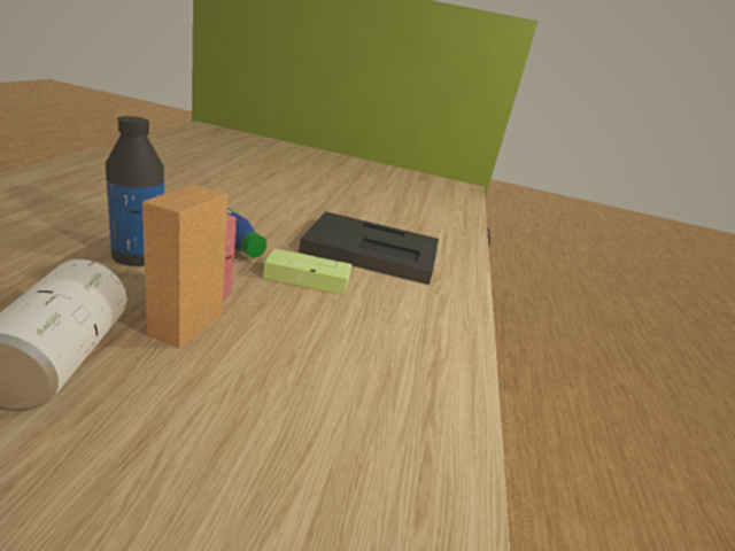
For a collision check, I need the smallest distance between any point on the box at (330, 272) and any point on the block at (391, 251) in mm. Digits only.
42
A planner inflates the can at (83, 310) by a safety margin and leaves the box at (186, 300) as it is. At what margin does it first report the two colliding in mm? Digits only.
20
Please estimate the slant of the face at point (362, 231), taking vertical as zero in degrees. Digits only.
88
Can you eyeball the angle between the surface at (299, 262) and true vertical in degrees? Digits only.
89
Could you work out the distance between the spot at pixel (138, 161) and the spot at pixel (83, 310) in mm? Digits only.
196
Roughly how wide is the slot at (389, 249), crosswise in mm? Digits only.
40
